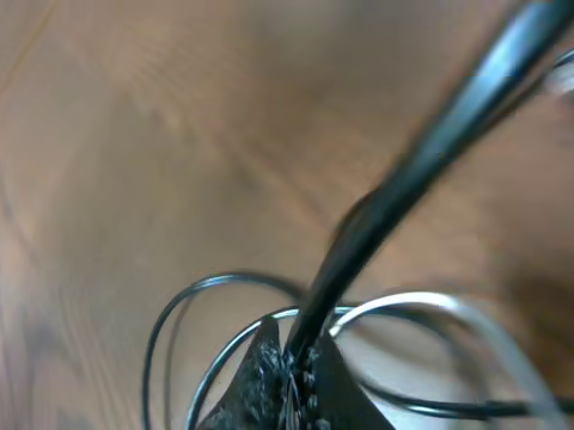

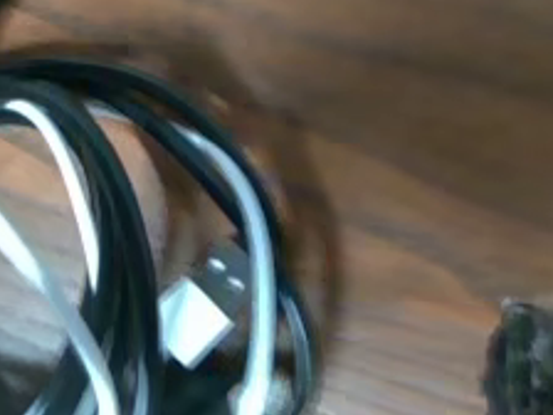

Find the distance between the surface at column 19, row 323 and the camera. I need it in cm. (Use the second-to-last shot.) 34.1cm
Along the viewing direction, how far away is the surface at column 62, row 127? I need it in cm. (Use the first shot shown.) 43.7cm
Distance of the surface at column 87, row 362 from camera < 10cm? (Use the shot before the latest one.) no
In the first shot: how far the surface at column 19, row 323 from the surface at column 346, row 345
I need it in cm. 31.4cm
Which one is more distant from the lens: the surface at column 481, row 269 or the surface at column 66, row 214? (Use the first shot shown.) the surface at column 66, row 214
